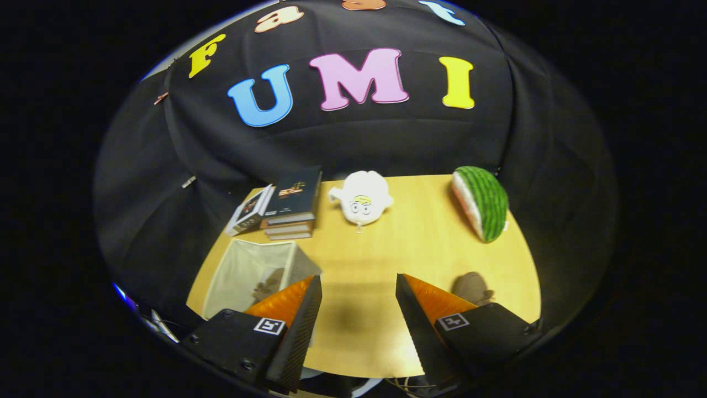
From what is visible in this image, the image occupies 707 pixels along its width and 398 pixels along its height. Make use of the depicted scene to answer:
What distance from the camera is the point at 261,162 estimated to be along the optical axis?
81.0 centimetres

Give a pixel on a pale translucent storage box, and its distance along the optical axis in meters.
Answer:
(248,268), 0.390 meters

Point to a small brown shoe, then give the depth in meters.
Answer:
(470, 287), 0.288 meters

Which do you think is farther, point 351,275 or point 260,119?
point 260,119

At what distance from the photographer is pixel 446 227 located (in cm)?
49.2

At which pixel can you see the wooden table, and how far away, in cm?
[386, 260], 45.5 cm

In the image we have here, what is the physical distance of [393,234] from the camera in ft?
1.690

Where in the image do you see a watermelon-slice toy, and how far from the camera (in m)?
(483, 202), 0.393 m

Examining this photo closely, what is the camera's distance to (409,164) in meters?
0.813

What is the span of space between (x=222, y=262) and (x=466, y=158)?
1.065m

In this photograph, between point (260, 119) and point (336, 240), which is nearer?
point (336, 240)

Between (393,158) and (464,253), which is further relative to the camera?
(393,158)

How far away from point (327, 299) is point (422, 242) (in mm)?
304

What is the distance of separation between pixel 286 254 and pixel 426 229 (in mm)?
387

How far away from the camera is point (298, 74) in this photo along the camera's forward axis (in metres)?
0.502

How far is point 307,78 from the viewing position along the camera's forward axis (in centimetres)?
51.8

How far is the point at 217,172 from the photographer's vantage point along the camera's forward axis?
0.825m

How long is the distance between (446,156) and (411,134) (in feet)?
0.730

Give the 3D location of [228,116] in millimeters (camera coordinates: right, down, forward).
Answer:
(-630, -501, 606)

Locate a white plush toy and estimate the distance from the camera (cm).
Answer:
[361,198], 52.4 cm

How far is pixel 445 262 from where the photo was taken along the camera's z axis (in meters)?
0.406

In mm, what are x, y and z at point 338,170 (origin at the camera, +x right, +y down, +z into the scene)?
(-95, -195, 851)
